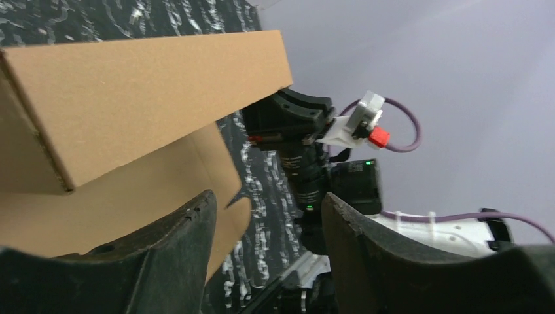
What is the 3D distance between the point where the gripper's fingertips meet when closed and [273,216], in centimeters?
50.3

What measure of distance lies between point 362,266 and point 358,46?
782 mm

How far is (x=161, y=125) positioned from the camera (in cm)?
17.1

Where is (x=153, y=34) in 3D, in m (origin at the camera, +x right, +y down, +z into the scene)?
(-0.186, -0.197, 0.440)

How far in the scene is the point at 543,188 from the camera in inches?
23.62

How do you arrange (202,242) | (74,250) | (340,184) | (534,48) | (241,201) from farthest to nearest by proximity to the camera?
(534,48), (241,201), (340,184), (74,250), (202,242)

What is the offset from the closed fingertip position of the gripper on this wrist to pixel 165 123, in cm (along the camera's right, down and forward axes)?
(-6.3, -4.0, 2.4)

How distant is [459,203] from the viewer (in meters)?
0.671

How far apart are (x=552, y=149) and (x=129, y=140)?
798 mm

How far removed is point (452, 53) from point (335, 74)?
281 millimetres

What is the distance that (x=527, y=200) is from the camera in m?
0.613

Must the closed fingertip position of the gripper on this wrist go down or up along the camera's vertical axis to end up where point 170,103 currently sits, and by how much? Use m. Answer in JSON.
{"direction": "up", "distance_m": 0.053}

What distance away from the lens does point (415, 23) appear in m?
0.695

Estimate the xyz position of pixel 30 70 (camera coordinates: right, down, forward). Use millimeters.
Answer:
(-102, -38, 118)

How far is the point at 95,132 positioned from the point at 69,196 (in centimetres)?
19.4

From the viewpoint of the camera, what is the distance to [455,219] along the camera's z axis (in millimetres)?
377

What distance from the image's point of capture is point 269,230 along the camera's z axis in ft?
2.002

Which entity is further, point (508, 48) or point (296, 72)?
point (296, 72)

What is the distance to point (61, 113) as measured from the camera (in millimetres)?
126

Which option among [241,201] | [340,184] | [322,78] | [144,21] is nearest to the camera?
[340,184]

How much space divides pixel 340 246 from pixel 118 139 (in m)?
0.122

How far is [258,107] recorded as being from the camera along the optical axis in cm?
34.4

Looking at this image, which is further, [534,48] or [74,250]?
[534,48]

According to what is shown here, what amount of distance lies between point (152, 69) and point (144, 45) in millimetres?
14

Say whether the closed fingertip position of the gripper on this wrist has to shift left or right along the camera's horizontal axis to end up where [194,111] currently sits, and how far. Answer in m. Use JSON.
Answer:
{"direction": "left", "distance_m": 0.051}

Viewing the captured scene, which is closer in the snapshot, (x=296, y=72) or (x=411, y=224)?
(x=411, y=224)

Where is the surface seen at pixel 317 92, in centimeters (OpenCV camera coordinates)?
(13.0, -19.2, 81.1)
